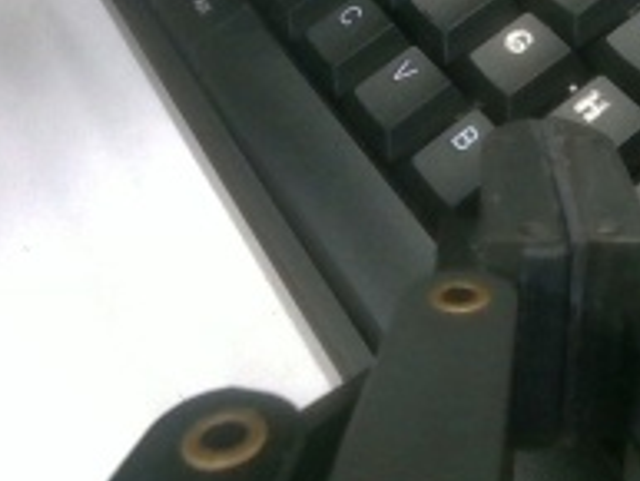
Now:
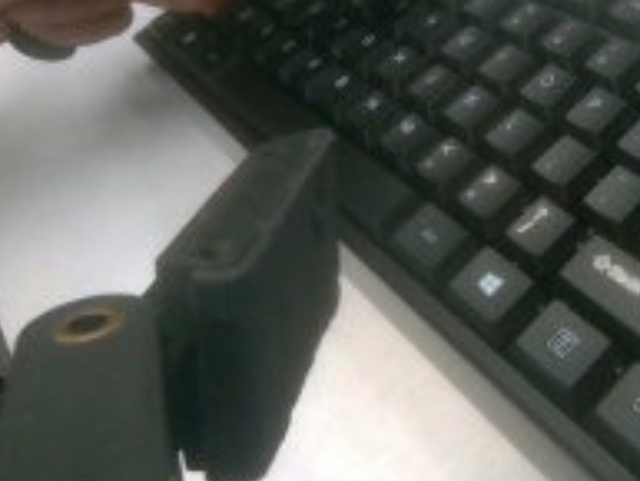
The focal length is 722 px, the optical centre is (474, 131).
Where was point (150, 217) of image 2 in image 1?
[77, 322]
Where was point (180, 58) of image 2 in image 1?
out of view
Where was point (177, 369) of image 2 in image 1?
on the gripper
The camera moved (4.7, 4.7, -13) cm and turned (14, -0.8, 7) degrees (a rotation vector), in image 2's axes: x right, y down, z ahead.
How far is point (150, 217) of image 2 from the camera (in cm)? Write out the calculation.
In image 1: (77, 322)
Lens distortion: small
Corrected for the turn = (77, 322) rotated by (-14, 0.8, -7) degrees = (87, 579)
Parallax in y = 579 - 217 = 362 px
Pixels from centre = 579 - 131 = 448 px
Depth = (focal length * move down - pixels from centre * move ahead) / parallax = (722 * 4.7 - 448 * (-13)) / 362 = (3393.4 - (-5824)) / 362 = 9217.4 / 362 = 25.5 cm
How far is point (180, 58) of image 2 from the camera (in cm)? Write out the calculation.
In image 1: out of view, so can't triangulate
Depth: about 29.3 cm
